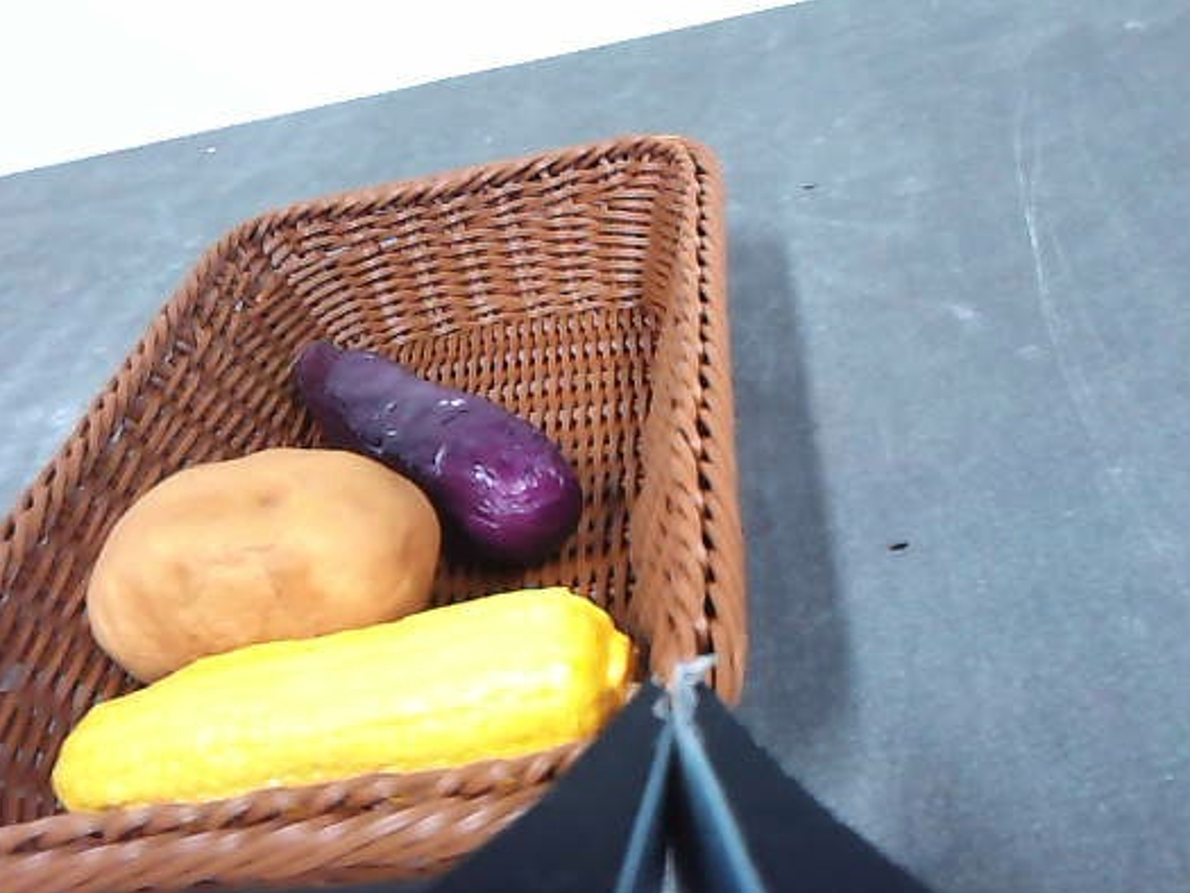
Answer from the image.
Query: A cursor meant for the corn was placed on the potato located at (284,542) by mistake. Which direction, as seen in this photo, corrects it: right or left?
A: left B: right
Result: B: right
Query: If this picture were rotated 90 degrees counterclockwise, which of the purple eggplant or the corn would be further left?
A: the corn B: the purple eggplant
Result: B: the purple eggplant
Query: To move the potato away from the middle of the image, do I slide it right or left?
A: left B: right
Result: A: left
